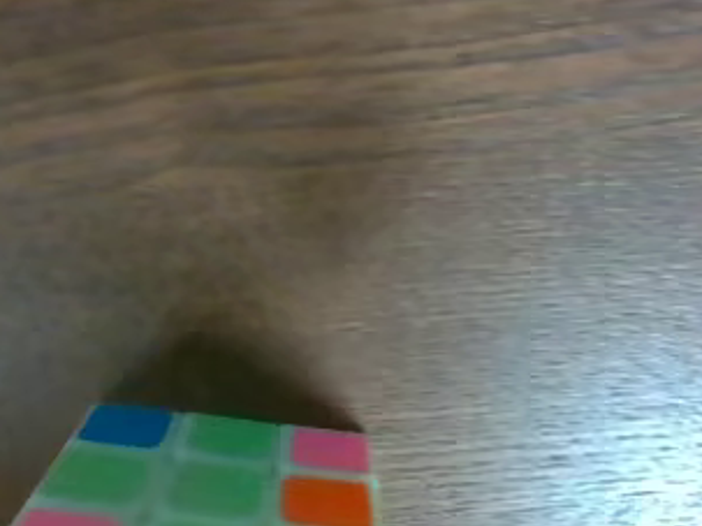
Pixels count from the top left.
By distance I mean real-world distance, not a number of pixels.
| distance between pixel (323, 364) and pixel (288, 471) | 2.4cm |
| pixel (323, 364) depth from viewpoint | 14.7cm |
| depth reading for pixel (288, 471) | 13.1cm |
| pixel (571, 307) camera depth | 14.6cm |
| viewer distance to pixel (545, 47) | 13.4cm |
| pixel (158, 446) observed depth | 13.3cm |
